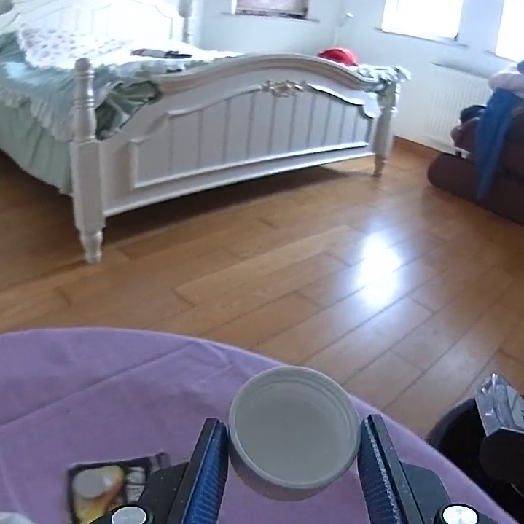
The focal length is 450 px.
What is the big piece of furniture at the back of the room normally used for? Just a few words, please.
Sleeping and resting
The white round cap seen at (293, 432) vs the white bed seen at (175, 117), which is nearer the lens?
The white round cap is the nearer one.
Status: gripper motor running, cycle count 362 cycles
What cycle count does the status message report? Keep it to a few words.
362 cycles
Give your best guess for how wide the white round cap seen at (293, 432) is. In mm, please. No need to be exact.
My estimate is 37mm.
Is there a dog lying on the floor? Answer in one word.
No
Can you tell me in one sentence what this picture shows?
A gripper holds a round, pale lid-like object above a purple-covered surface in a bedroom with a white bed and a wooden floor.
